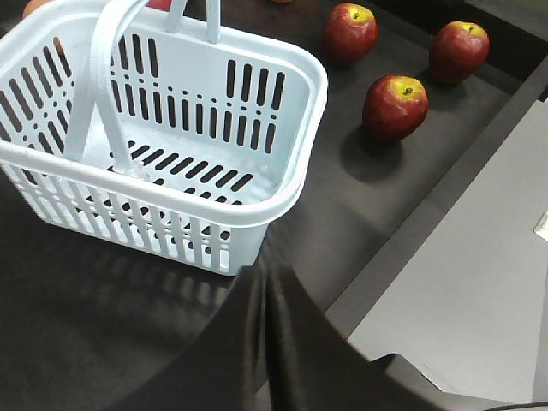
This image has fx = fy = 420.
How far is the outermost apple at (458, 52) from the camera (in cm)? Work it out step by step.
True span ≈ 8.4 cm
Edges: (456, 83), (461, 21)
Span in the image = √((461 − 456)² + (83 − 21)²) = 62 px
Distance from the camera = focal length × true span / span in the image = 420 × 8.4 / 62 = 56.9 cm
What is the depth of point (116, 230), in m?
0.380
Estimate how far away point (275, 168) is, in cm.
47.7
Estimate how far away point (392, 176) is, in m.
0.512
